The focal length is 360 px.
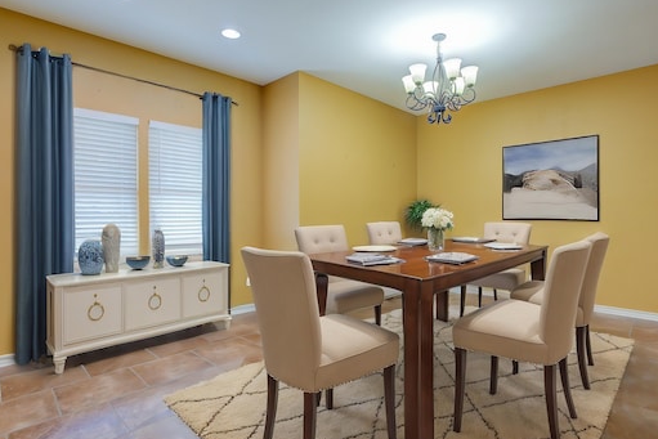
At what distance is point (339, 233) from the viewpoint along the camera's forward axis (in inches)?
122

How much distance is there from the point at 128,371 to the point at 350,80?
11.0 ft

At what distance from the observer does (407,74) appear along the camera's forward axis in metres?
3.71

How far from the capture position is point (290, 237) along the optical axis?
12.8ft

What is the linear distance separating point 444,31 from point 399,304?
287 cm

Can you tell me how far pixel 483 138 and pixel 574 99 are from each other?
1.09 m

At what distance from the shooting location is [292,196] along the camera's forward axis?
152 inches

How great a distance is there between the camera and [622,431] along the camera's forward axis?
164 cm

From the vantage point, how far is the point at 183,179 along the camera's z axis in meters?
3.75

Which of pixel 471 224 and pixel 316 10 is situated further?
pixel 471 224

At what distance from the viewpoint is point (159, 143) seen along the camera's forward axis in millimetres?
3588

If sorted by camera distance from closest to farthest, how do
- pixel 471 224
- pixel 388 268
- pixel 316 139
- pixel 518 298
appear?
pixel 388 268, pixel 518 298, pixel 316 139, pixel 471 224

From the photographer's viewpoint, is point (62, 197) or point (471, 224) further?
point (471, 224)

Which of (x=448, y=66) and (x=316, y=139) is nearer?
(x=448, y=66)

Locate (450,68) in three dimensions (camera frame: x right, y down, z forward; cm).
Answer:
(96, -119, 274)

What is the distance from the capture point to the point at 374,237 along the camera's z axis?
3303mm

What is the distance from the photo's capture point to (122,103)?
10.9 ft

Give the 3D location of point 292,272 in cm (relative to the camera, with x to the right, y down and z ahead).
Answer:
(-13, 20, 139)

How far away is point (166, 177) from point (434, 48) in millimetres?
2793

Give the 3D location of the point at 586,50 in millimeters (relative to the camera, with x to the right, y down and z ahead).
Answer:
(2323, -1519, 3018)

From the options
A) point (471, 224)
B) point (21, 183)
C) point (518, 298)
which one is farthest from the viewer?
point (471, 224)

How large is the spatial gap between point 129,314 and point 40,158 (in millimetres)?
1331

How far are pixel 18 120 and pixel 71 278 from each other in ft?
3.97
